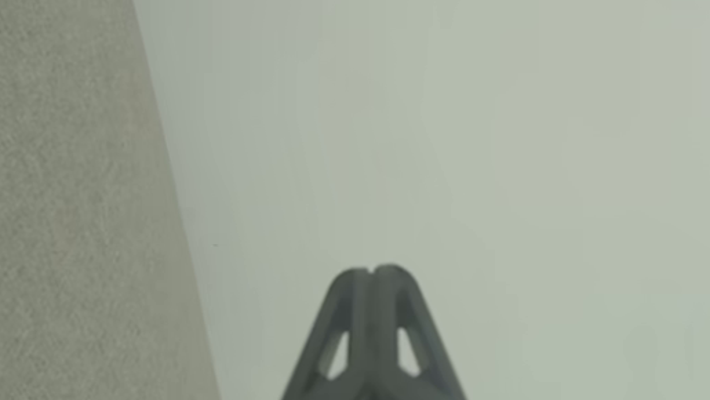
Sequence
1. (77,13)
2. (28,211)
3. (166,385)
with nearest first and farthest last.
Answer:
(28,211) < (77,13) < (166,385)

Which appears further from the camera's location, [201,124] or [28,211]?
[201,124]

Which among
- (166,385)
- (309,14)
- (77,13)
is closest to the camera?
(77,13)

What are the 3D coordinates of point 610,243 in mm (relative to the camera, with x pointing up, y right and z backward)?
(-44, 269, -697)

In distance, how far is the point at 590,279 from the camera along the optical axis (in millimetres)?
721

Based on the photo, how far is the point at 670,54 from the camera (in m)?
0.592

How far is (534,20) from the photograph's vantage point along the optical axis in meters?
0.586

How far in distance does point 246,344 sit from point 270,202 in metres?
0.197

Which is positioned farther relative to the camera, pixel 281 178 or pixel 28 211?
pixel 281 178

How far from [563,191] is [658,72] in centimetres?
14.3

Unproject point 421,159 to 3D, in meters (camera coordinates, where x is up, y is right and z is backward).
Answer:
(0.040, 0.064, -0.658)

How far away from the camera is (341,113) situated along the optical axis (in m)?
0.636

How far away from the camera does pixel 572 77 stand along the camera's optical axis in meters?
0.610

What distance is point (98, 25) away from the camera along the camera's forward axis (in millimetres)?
338

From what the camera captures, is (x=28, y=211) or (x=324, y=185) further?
(x=324, y=185)

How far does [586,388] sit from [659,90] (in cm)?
38.4

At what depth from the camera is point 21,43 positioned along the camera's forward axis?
0.857 feet

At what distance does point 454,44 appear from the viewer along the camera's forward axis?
1.968ft

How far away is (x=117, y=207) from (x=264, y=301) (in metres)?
0.422

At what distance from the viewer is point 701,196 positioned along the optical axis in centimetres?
65.9

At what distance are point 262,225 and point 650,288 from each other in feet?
1.396

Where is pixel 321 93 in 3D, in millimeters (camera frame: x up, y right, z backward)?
(98, -30, -627)

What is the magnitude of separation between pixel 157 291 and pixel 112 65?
128 mm
